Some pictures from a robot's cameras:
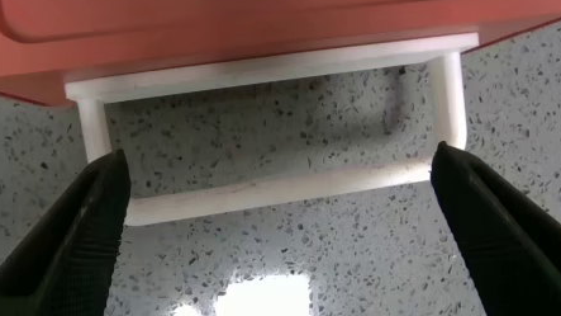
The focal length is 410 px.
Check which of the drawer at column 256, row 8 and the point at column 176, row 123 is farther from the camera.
point at column 176, row 123
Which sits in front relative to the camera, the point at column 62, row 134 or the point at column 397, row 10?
point at column 397, row 10
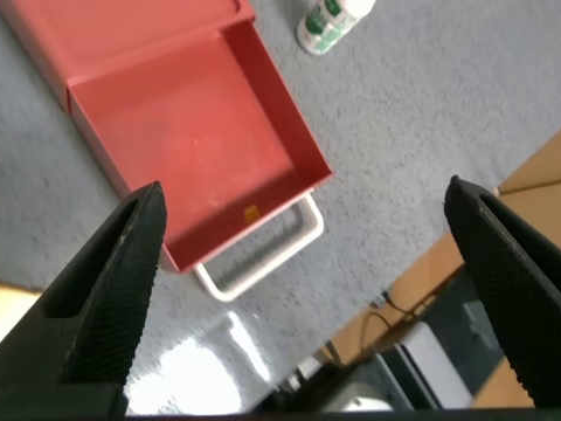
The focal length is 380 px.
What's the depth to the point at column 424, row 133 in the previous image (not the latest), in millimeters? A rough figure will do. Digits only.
217
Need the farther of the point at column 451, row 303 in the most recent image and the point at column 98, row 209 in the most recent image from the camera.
point at column 451, row 303 in the most recent image
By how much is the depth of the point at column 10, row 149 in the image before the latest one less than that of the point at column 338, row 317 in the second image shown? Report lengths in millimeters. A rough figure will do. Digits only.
276
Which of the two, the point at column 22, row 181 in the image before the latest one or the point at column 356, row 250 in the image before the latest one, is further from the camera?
point at column 356, row 250 in the image before the latest one
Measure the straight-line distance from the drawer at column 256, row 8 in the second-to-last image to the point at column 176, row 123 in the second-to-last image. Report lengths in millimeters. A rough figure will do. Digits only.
86
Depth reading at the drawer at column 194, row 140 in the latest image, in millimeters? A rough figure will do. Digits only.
403
